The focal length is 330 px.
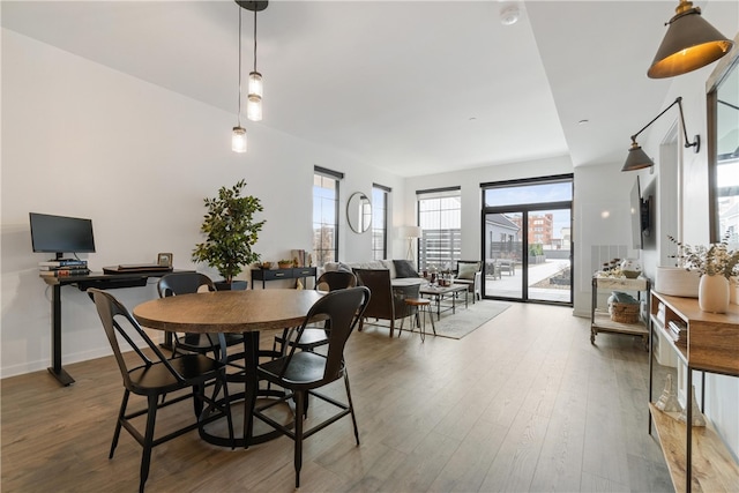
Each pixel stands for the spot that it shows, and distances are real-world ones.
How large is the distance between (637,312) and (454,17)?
12.6 ft

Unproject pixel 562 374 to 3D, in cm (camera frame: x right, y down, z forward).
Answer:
(173, 115, 298)

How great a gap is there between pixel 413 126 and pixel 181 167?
3.14 meters

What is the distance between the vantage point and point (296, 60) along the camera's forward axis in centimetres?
317

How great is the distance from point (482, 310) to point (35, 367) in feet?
19.3

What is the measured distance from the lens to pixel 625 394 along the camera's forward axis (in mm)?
2576

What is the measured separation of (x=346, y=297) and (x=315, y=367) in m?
0.54

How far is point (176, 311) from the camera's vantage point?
1.68 m

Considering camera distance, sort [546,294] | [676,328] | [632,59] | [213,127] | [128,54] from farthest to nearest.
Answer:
[546,294]
[213,127]
[128,54]
[632,59]
[676,328]

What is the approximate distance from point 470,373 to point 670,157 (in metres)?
2.89

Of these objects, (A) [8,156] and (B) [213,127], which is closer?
(A) [8,156]

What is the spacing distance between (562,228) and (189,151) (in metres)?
6.51

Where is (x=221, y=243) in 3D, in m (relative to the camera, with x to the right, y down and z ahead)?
(-1.57, -0.04, 3.52)

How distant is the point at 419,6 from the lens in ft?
7.98

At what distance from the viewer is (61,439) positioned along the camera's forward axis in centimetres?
196

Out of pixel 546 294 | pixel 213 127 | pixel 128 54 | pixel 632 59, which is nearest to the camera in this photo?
pixel 632 59

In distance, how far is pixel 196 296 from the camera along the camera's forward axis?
7.18 feet

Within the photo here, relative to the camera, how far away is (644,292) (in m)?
4.30

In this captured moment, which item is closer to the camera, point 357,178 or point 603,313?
point 603,313

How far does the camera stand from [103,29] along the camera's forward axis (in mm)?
2799

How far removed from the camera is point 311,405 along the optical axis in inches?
93.3

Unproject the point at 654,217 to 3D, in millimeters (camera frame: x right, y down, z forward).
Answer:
(3066, -311, 3584)

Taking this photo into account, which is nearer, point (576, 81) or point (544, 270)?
point (576, 81)
